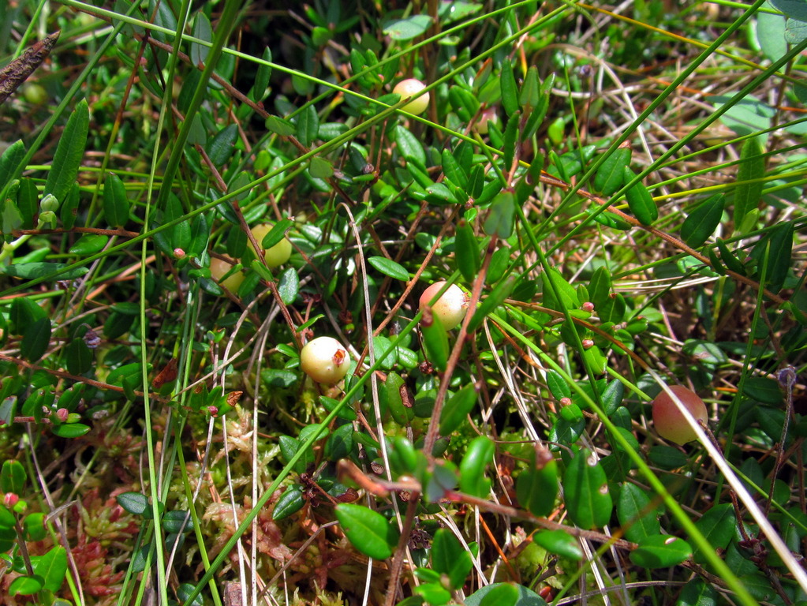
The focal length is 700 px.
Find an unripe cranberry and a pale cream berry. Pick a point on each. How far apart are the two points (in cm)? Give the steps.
Unripe cranberry: pixel (674, 417), depth ≈ 14.6 cm
Pale cream berry: pixel (324, 360), depth ≈ 15.0 cm
Difference across the image ≈ 7.4 cm
Depth difference = 15.0 - 14.6 = 0.4 cm
Straight-line distance = sqrt(difference across the image^2 + depth difference^2) = sqrt(7.4^2 + 0.4^2) = 7.4 cm
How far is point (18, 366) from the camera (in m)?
0.150
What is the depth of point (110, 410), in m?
0.169
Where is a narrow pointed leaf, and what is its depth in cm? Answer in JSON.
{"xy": [69, 153], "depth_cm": 14.7}
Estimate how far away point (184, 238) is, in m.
0.153
